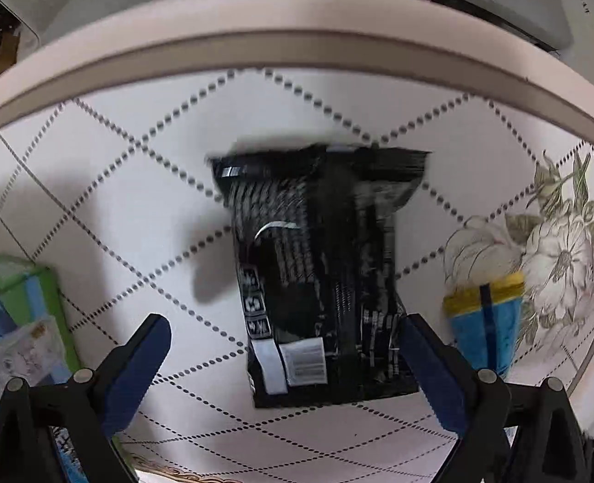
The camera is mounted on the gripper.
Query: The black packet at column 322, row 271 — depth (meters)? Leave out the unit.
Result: 0.104
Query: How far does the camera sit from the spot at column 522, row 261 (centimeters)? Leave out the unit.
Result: 11.8
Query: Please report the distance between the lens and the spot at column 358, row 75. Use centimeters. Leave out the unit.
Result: 9.9
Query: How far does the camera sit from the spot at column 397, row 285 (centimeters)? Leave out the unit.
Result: 12.3
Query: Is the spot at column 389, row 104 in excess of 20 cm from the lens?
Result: No.
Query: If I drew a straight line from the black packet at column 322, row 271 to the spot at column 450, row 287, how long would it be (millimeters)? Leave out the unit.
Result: 69
